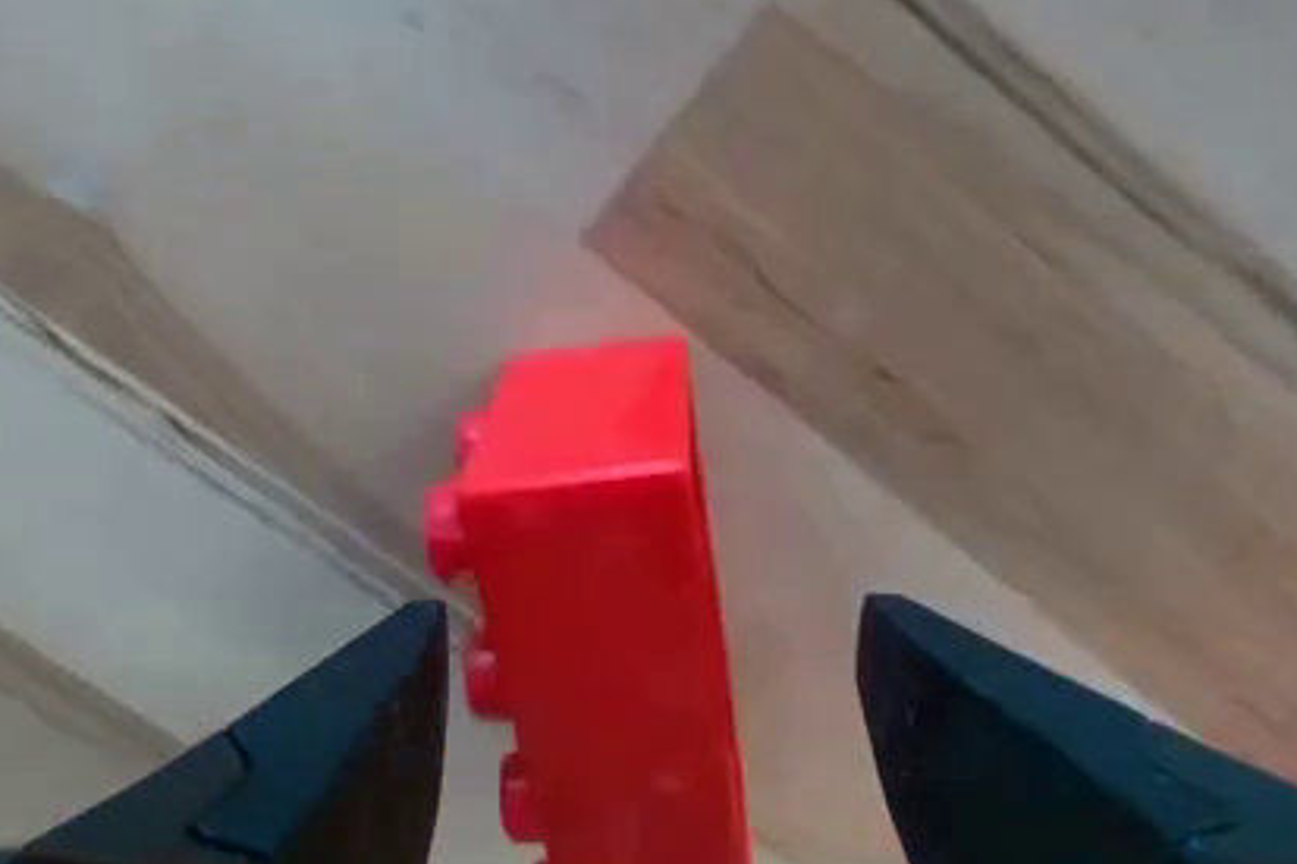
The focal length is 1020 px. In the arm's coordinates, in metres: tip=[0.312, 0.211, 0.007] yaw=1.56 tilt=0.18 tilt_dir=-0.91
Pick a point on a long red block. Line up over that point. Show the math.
Long red block: at (607, 705)
Spot straight below the gripper: (664, 639)
Offset right in the picture: about -0.004 m
Offset up in the picture: about 0.006 m (as if seen from straight overhead; perspective puts the point's pixel below the landing spot)
Picture right, in the arm's axes = (cos(yaw), sin(yaw)) = (cos(1.56), sin(1.56)) = (0.011, 1.000)
Picture up, in the arm's axes = (-sin(yaw), cos(yaw)) = (-1.000, 0.011)
Move = offset right * picture right + offset up * picture up = -0.004 * (0.011, 1.000) + 0.006 * (-1.000, 0.011) = (-0.006, -0.004) m
Target = tip + move = (0.312, 0.211) + (-0.006, -0.004) = (0.306, 0.207) m
Distance to move = sqrt((-0.006)^2 + (-0.004)^2) = 0.007 m
Already lined up (within 0.02 m)? 0.007 < 0.02, so yes
